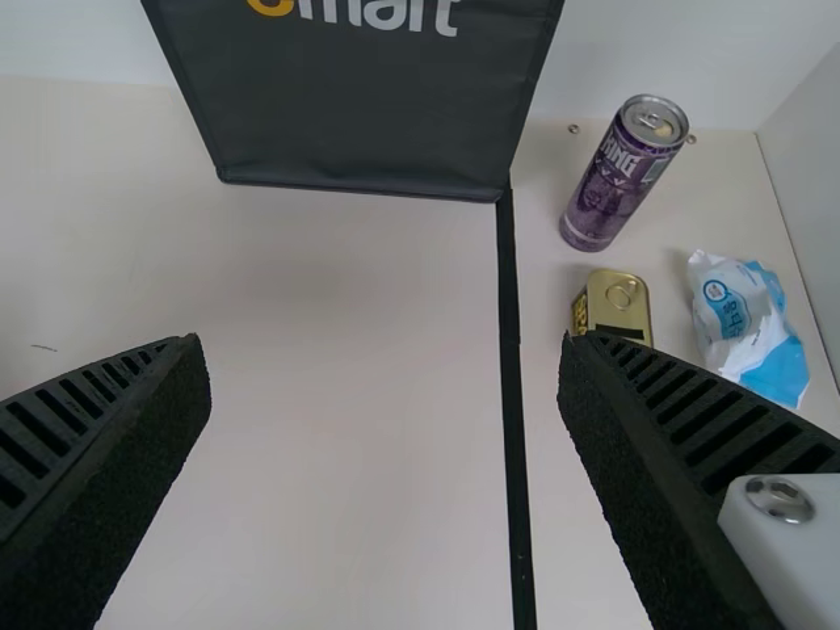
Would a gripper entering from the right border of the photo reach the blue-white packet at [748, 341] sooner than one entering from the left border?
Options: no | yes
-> yes
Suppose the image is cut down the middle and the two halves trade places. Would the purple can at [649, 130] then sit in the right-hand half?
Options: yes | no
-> no
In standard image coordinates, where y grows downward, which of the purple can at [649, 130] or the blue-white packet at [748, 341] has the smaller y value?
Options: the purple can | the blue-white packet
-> the purple can
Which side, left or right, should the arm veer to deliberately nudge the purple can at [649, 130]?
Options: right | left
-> right
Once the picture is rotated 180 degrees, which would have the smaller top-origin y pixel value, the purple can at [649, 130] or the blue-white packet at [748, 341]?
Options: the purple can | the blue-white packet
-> the blue-white packet
